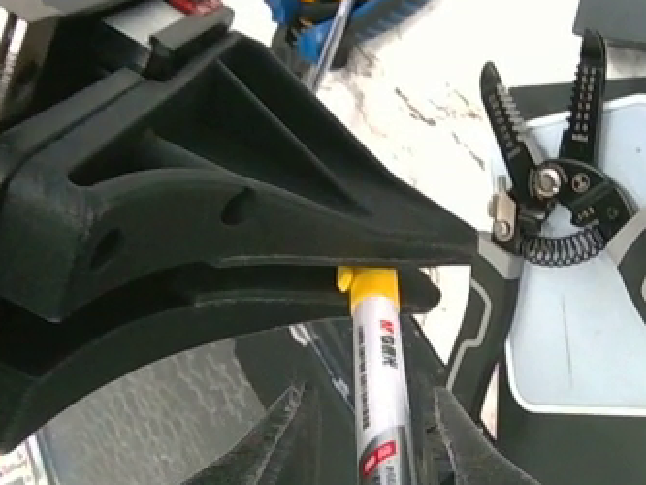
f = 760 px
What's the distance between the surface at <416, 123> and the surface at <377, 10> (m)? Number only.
0.053
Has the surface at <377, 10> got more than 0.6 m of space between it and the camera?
No.
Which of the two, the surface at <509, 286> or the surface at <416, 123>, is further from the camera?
surface at <416, 123>
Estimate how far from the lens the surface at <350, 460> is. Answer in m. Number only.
0.400
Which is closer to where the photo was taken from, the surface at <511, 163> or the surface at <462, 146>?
surface at <511, 163>
